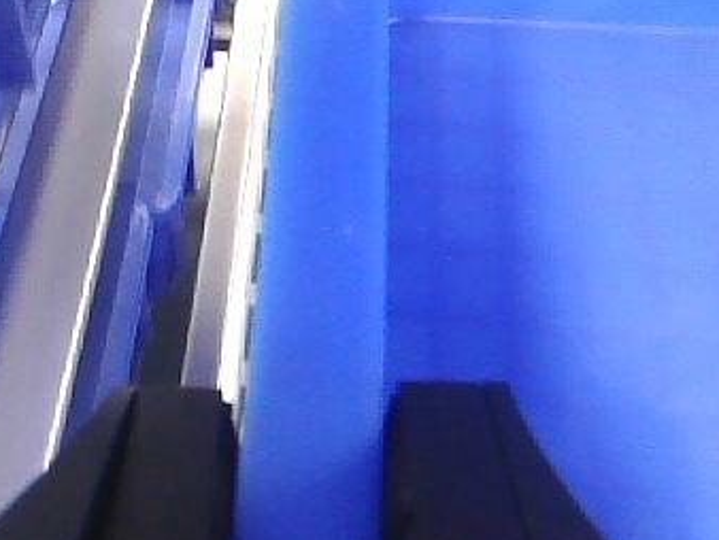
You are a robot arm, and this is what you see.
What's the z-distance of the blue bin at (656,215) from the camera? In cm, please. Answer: Approx. 30.5cm.
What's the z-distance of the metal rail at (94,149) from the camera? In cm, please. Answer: Approx. 39.7cm.
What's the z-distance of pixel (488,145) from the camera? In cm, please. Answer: Approx. 32.3cm.
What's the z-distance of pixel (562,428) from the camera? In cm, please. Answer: Approx. 30.2cm.
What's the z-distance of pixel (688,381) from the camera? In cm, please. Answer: Approx. 28.6cm.
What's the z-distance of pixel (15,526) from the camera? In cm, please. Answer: Approx. 8.4cm.
